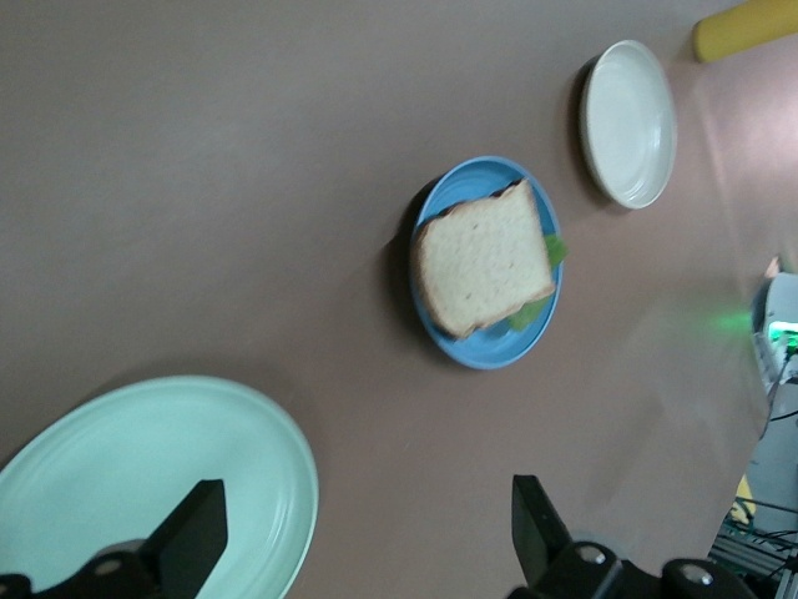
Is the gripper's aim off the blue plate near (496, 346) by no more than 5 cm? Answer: No.
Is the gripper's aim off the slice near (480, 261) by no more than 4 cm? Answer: No.
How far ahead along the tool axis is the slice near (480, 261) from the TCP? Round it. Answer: 10 in along the approach axis.
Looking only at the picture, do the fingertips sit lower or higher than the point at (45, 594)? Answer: In the picture, the fingertips appear higher than the point at (45, 594).
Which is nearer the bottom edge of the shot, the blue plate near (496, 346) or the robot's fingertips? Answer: The robot's fingertips are closer to the bottom edge than the blue plate near (496, 346).
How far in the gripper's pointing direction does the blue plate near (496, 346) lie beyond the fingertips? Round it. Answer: 13 in along the approach axis.
